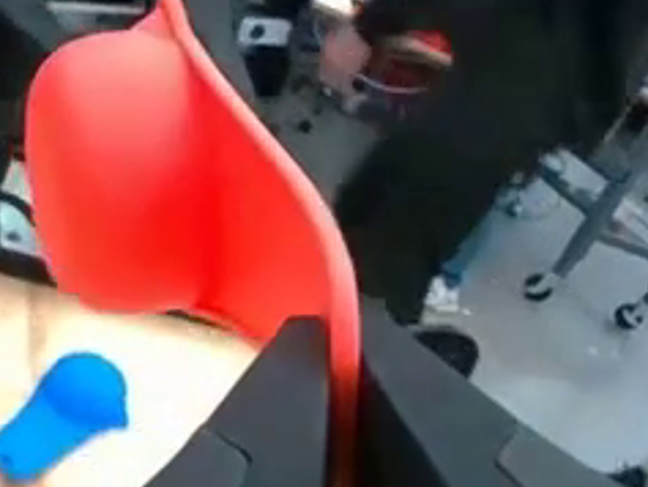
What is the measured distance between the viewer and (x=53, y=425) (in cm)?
46.6

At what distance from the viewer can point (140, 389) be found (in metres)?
0.543

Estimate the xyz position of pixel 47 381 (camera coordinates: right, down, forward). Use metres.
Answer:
(-0.157, 0.078, 0.489)

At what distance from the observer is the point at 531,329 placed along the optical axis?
3332 millimetres

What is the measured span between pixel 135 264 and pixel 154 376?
1.433ft

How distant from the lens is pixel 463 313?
3144 millimetres

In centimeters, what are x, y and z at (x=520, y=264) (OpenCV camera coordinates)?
(82.9, 8.3, 390.4)

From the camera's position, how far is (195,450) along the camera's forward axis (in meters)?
0.070

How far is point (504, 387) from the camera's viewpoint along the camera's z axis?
2797mm

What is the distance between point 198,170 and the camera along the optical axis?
0.441 ft

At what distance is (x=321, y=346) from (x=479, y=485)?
3.2 cm

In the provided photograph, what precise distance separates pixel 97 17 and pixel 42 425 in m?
0.273

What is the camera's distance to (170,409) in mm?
542

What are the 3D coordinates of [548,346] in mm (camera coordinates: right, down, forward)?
(788, 362, 3275)

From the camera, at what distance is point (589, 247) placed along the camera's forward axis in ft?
12.032
